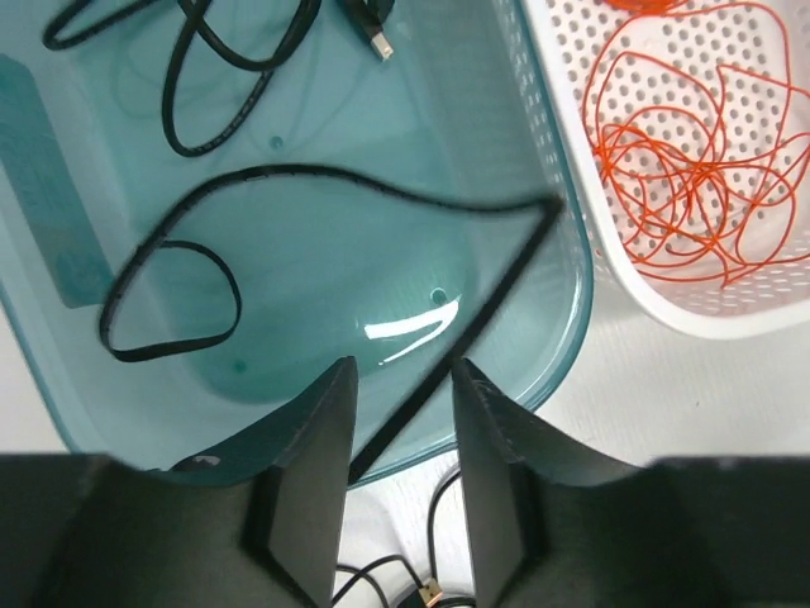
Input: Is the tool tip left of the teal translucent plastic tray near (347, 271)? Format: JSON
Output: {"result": false}
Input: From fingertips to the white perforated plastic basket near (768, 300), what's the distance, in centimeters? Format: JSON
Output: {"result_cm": 22.8}
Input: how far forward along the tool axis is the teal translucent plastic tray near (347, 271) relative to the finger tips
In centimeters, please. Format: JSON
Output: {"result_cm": 13.0}
